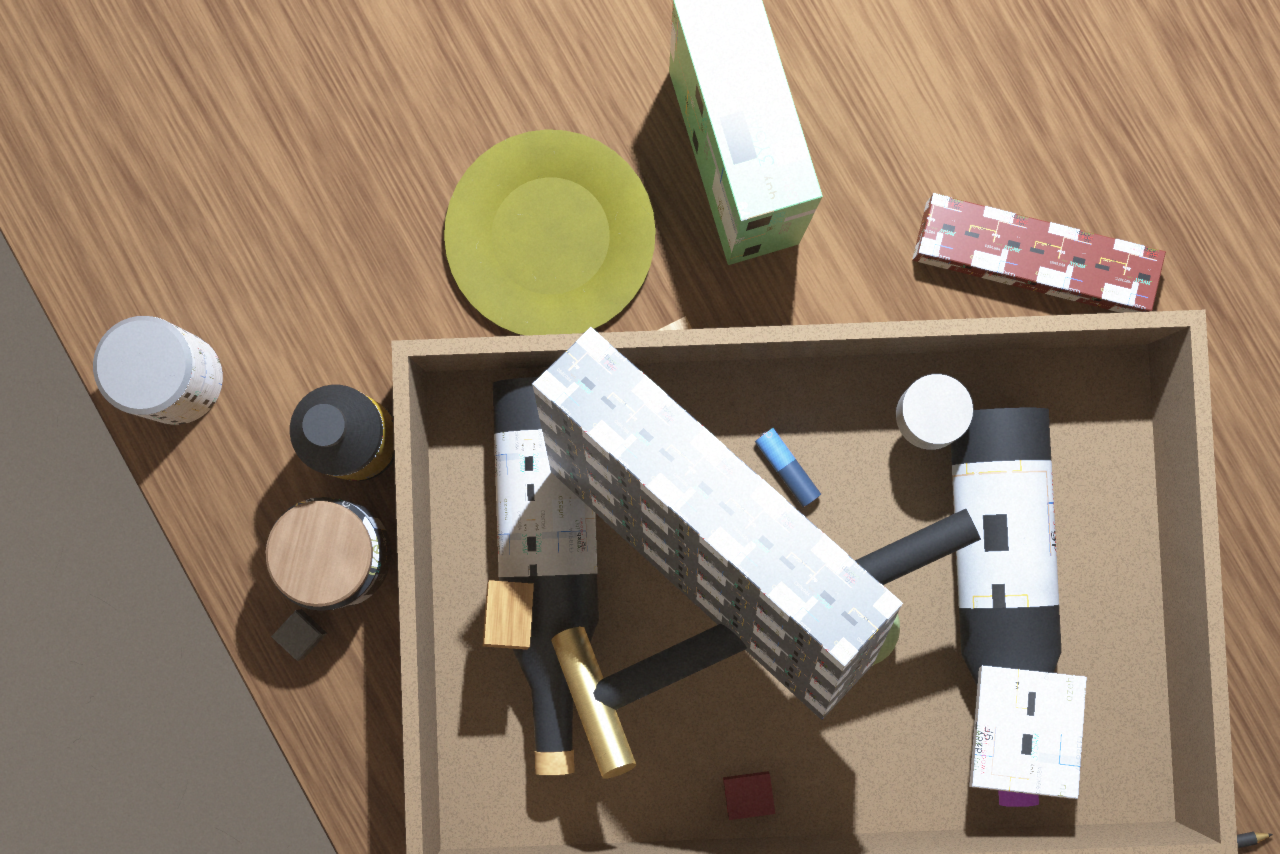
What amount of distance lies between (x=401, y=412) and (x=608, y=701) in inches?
10.25

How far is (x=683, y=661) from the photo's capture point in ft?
4.490

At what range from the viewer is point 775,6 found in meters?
1.531

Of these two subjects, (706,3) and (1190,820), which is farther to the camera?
(1190,820)

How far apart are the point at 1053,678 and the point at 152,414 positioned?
0.698m

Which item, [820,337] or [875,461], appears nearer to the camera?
[820,337]

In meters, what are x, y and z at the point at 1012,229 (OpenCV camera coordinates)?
(0.291, -0.154, 1.478)

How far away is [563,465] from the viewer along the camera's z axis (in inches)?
53.96

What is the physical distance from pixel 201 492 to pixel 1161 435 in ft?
2.490

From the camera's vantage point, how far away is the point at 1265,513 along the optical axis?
1.502 m

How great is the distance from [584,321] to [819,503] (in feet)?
0.774

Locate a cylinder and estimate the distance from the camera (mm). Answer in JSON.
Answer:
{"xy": [934, 412], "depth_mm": 1411}

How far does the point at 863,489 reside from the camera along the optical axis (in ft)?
4.923

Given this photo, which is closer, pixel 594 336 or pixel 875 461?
pixel 594 336

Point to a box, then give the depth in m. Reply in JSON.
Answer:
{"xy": [742, 125], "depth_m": 1.321}

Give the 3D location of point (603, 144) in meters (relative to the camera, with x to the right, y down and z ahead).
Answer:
(-0.029, -0.226, 1.509)

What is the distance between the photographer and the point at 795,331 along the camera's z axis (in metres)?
1.392

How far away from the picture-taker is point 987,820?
148.2 cm

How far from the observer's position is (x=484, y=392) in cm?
150.6
